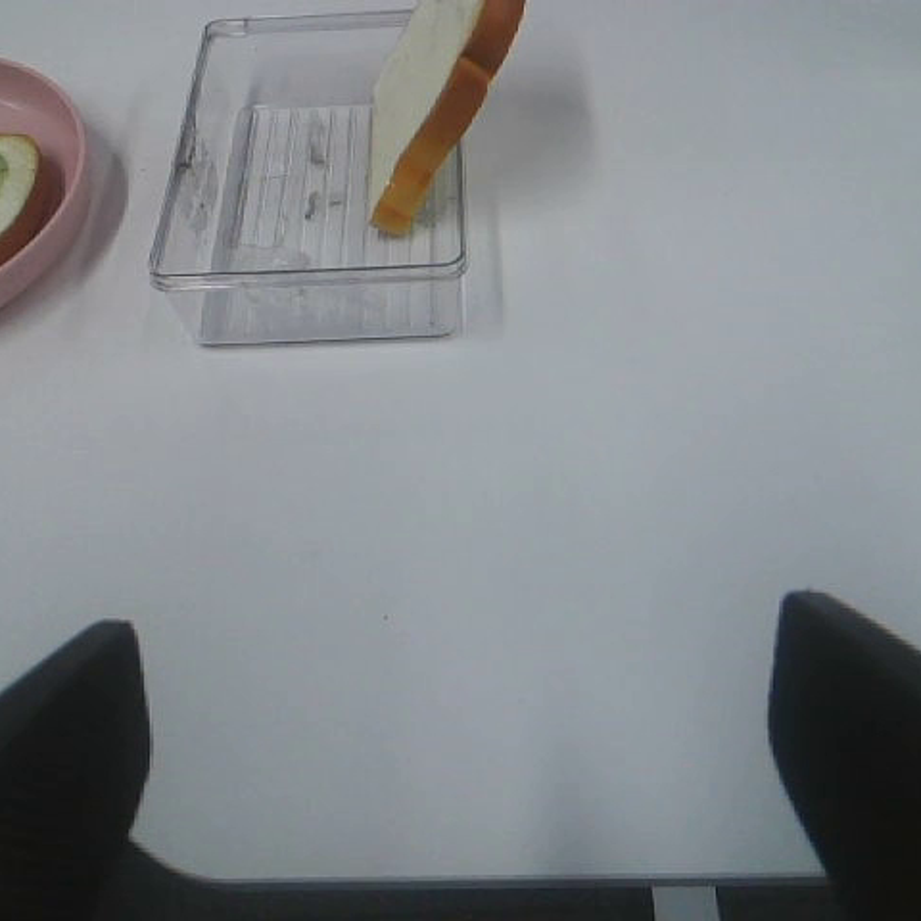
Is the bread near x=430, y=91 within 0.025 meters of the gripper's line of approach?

No

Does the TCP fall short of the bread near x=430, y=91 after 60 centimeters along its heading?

No

